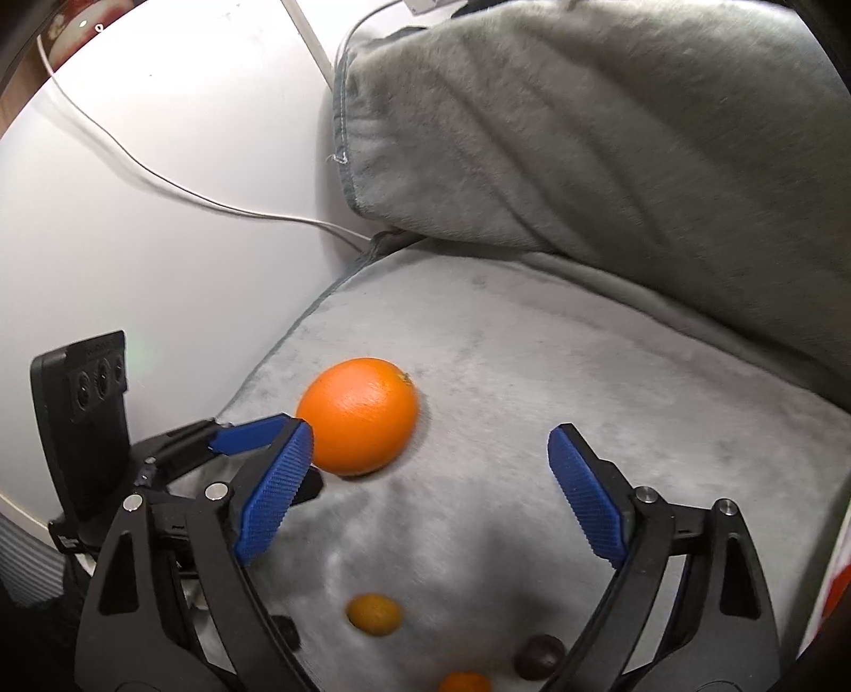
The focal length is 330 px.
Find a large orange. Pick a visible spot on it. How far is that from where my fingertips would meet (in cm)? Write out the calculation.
Where the fingertips would meet: pixel (430, 426), depth ≈ 12.9 cm
Large orange: pixel (359, 407), depth ≈ 16.0 cm
Ahead = object depth − fingertip depth = 16.0 − 12.9 = 3.1 cm
Right of the fingertips ≈ -3.5 cm
Down from the fingertips ≈ -0.1 cm
Distance = √(ahead² + right² + down²) = √(3.1² + (-3.5)² + (-0.1)²) = 4.7 cm
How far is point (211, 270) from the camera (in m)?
0.243
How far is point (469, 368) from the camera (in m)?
0.209
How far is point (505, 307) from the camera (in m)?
0.229
